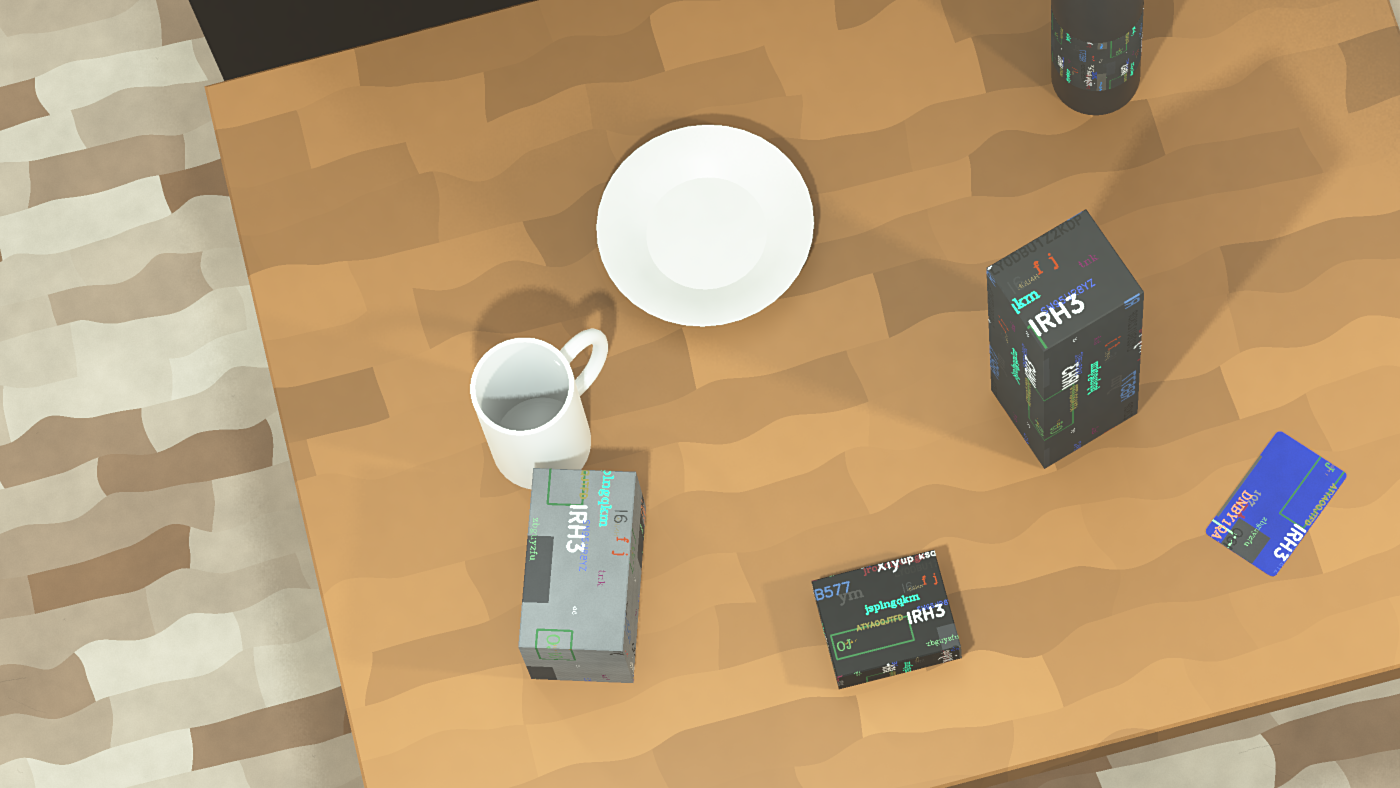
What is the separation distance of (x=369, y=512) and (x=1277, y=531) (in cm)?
59.2

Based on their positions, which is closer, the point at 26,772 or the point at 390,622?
the point at 390,622

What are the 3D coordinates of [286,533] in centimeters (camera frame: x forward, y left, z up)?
(353.7, 34.6, -11.7)

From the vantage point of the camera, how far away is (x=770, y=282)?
2797 millimetres

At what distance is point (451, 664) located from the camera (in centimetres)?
273.7

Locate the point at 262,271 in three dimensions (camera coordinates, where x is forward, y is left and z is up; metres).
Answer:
(2.844, 0.294, 0.082)

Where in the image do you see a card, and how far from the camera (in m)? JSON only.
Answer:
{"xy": [1276, 503], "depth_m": 2.730}

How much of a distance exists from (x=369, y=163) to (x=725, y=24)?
26.0 cm

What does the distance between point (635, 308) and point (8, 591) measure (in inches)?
36.59

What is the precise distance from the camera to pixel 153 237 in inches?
143.32

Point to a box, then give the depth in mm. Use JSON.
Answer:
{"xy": [886, 619], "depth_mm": 2697}

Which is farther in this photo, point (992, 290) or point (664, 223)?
point (664, 223)

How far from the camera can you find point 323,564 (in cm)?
276.8

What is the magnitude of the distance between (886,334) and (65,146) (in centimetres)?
112.6

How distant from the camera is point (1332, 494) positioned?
2.73 m

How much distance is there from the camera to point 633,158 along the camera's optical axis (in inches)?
111.44

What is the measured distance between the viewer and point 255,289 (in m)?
2.84

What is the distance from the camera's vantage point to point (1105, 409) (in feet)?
8.90
